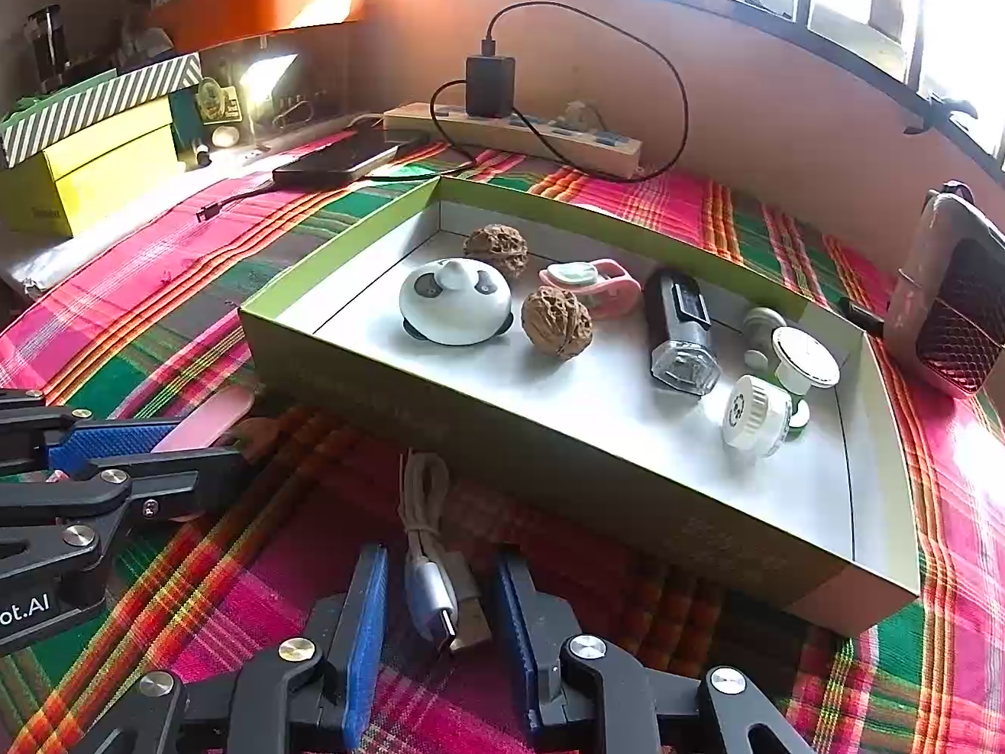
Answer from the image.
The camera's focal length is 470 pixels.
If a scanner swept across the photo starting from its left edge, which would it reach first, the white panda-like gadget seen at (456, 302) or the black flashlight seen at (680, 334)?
The white panda-like gadget

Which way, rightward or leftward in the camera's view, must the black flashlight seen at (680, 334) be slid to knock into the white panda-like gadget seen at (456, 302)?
Leftward

